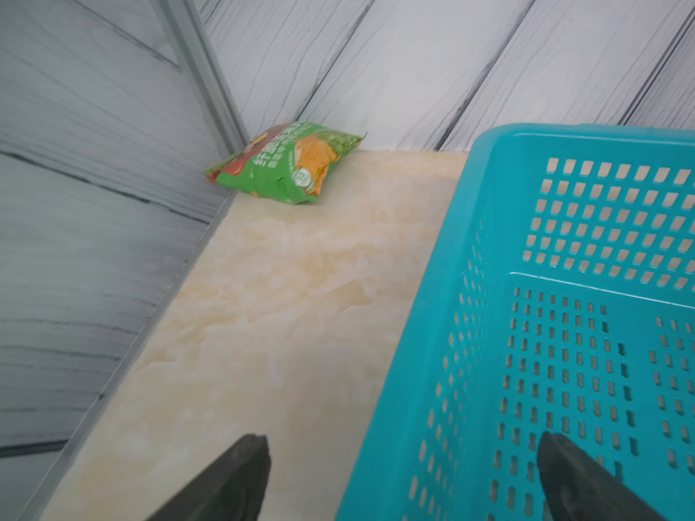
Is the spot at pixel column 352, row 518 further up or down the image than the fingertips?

down

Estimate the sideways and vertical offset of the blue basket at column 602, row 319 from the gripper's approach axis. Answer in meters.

0.15 m right, then 0.03 m down

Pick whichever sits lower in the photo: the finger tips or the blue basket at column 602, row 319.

the finger tips

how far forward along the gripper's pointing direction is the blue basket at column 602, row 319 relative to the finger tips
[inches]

4 in

